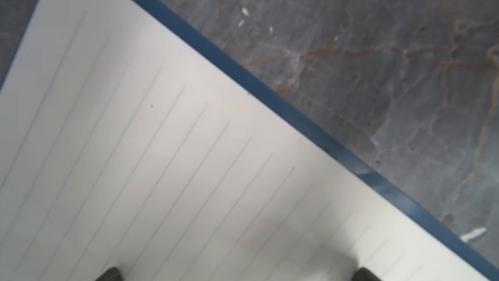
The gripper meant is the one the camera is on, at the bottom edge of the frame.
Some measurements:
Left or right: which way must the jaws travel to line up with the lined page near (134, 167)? I'm going with left.
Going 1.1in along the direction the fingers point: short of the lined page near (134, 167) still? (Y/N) N
